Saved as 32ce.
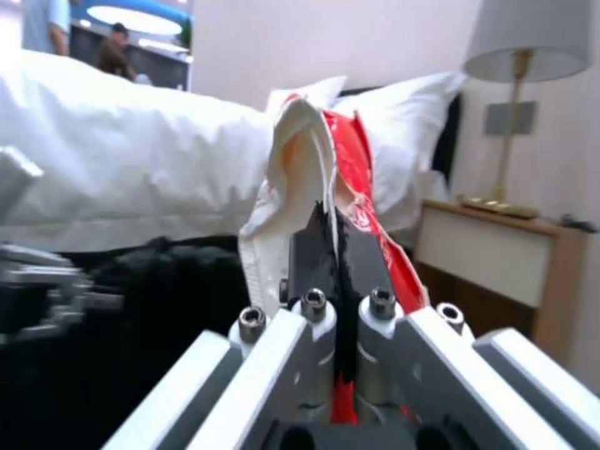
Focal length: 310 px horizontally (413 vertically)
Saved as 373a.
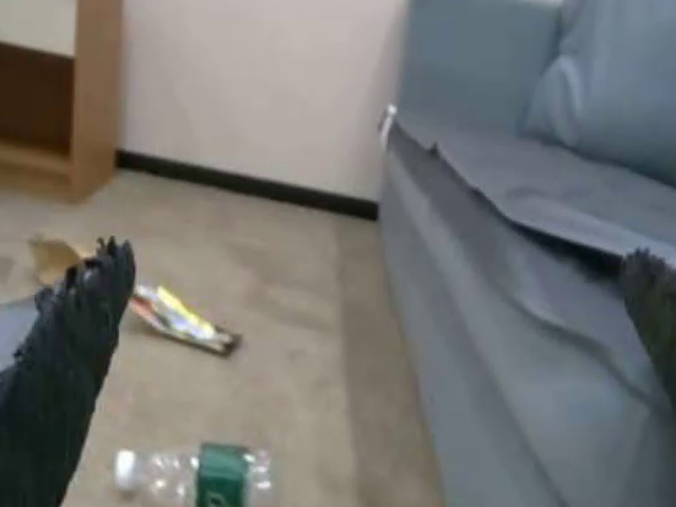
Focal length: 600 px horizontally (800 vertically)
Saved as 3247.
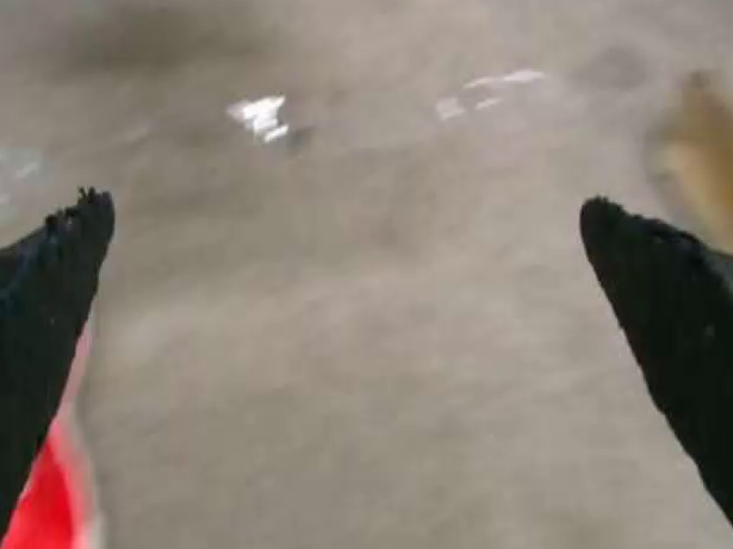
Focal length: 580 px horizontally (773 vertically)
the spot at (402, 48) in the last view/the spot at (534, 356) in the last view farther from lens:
The spot at (402, 48) in the last view.
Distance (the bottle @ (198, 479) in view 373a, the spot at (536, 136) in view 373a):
124.7 cm.
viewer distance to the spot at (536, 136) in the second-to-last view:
161.7 cm.
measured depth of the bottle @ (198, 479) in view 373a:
67.2 cm.
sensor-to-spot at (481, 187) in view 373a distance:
76.1 cm.
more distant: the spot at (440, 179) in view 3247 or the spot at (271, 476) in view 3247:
The spot at (440, 179) in view 3247.
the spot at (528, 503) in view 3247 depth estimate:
34.1 cm.
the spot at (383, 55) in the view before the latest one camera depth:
184.8 cm.
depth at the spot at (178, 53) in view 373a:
182.6 cm.
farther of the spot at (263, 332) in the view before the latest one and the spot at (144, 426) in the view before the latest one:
The spot at (263, 332) in the view before the latest one.
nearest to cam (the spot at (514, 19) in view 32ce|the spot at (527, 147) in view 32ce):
The spot at (514, 19) in view 32ce.
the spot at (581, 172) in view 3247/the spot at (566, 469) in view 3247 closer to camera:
The spot at (566, 469) in view 3247.
